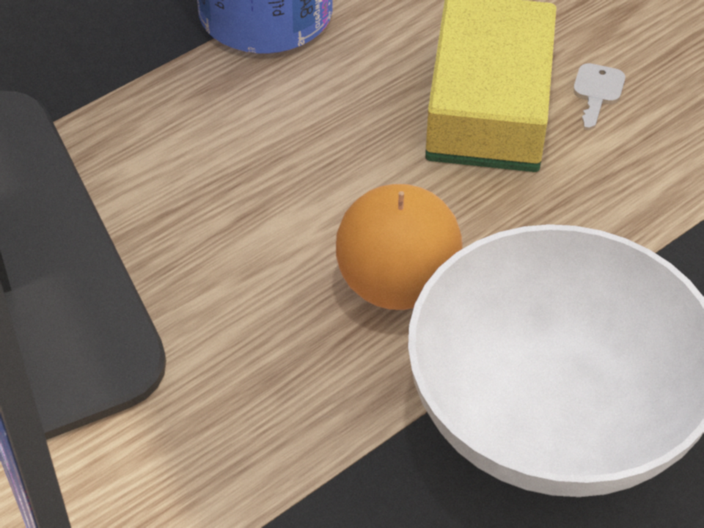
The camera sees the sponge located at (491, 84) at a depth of 753mm.
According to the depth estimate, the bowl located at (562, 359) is 685mm from the camera.
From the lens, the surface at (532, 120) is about 738mm away.
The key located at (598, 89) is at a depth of 801mm.
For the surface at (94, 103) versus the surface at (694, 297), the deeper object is the surface at (94, 103).
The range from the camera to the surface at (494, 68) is 760mm.
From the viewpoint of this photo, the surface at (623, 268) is 679mm away.
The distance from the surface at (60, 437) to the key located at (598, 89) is 347mm.
